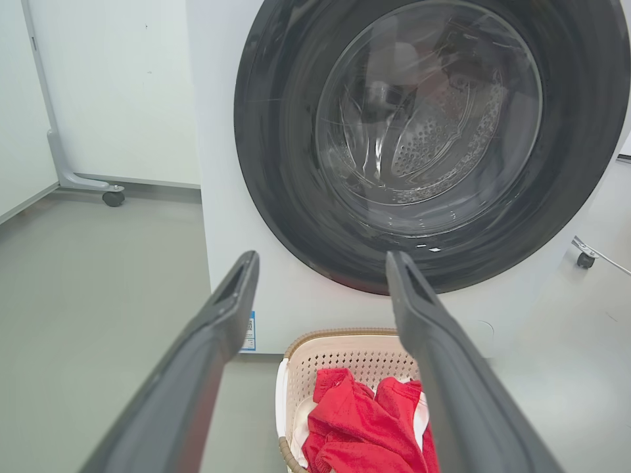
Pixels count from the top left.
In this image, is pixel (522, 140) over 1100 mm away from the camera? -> No
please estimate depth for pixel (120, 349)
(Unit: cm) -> Estimated at 58.1 cm.
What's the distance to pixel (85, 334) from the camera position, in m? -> Maybe 0.600 m.
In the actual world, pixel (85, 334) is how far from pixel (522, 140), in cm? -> Looks like 80.9 cm.
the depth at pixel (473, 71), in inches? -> About 15.7 in from the camera.
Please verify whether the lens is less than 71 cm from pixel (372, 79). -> Yes
